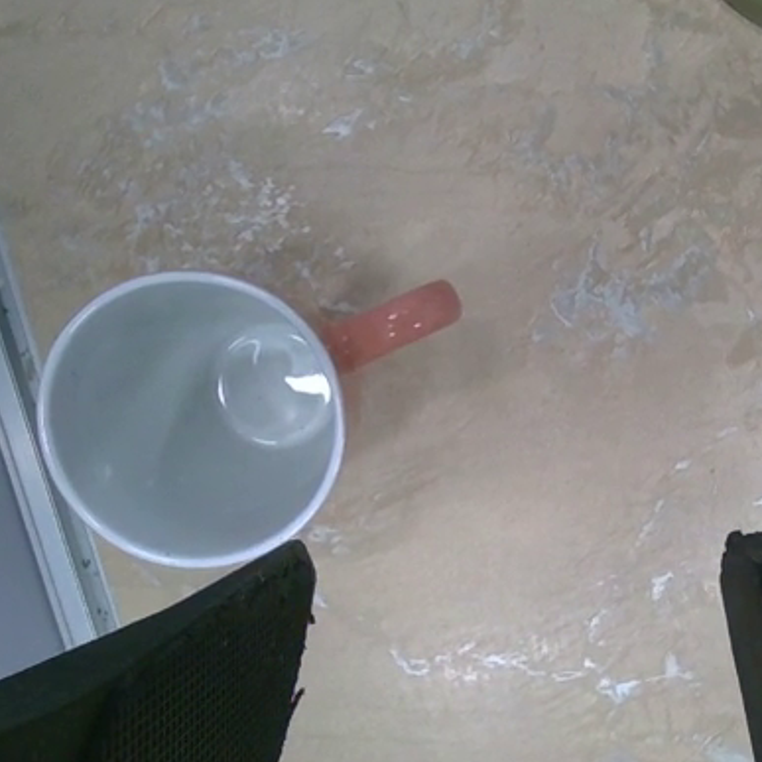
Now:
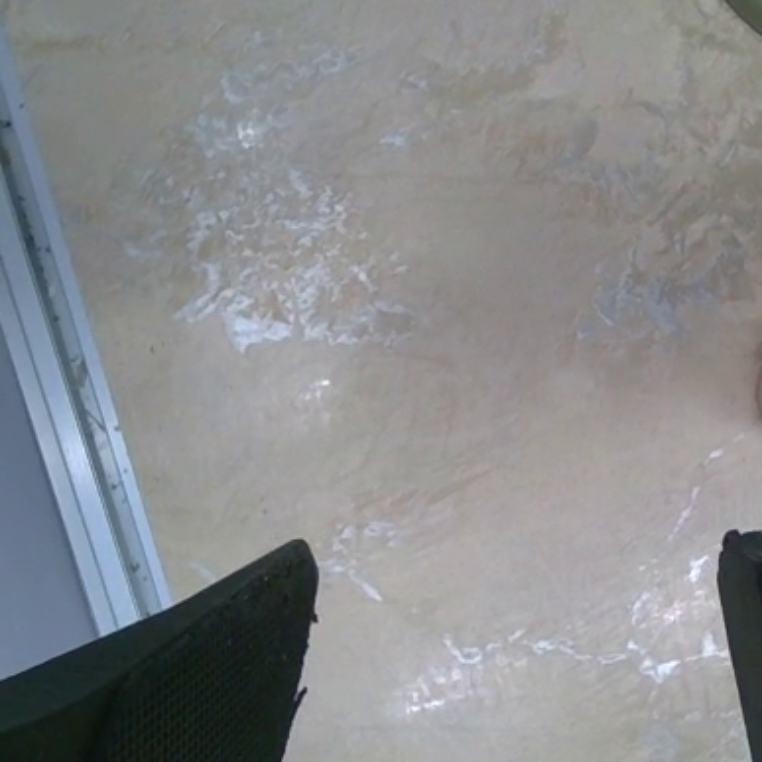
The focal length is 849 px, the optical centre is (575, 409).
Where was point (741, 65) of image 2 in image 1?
[716, 46]
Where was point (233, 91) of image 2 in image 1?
[170, 78]
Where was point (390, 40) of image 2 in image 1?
[335, 22]
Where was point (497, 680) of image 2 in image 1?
[445, 693]
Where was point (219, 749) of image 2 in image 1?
on the gripper
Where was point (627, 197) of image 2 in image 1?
[588, 190]
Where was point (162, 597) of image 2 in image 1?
[105, 597]
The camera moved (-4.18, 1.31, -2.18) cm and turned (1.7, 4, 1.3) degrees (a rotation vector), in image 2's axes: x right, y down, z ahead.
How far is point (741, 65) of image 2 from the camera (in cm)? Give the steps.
Same point in image 1: (716, 46)
Lens distortion: small
With the camera's turn undone = (716, 46) rotated by (-1.7, -4, -1.3) degrees = (647, 76)
Parallax in x = 647 - 741 = -94 px
Pixels from centre = 647 - 575 = 72 px
Depth = (focal length * move right - pixels from centre * move ahead) / parallax = (849 * (-4.18) - 72 * (-2.18)) / (-94) = (-3548.82 - (-156.96)) / (-94) = -3391.86 / (-94) = 36.1 cm
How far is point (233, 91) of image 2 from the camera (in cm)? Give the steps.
Same point in image 1: (170, 78)
Lens distortion: small
With the camera's turn undone = (170, 78) rotated by (-1.7, -4, -1.3) degrees = (92, 105)
Parallax in x = 92 - 233 = -141 px
Pixels from centre = 92 - 575 = -483 px
Depth = (focal length * move right - pixels from centre * move ahead) / parallax = (849 * (-4.18) - (-483) * (-2.18)) / (-141) = (-3548.82 - 1052.94) / (-141) = -4601.76 / (-141) = 32.6 cm
